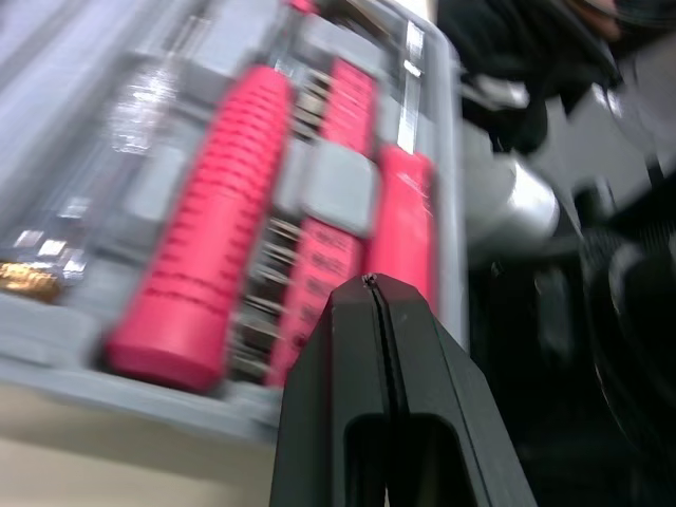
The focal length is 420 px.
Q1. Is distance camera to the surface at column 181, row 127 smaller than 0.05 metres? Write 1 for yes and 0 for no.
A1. 0

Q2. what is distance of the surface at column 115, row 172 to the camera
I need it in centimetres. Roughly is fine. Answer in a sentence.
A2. From the lens, the surface at column 115, row 172 is about 10 centimetres away.

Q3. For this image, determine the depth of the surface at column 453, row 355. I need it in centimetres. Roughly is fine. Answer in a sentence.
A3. In camera coordinates, the surface at column 453, row 355 has a depth of 7 centimetres.

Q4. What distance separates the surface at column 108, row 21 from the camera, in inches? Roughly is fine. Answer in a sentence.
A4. The distance between the lens and the surface at column 108, row 21 is 4 inches.

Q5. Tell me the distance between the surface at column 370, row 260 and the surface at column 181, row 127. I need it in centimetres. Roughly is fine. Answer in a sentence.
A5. The segment joining the surface at column 370, row 260 and the surface at column 181, row 127 has a length of 6 centimetres.

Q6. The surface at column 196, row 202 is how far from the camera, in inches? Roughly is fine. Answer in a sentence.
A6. Measured from the camera, the surface at column 196, row 202 is 4 inches away.

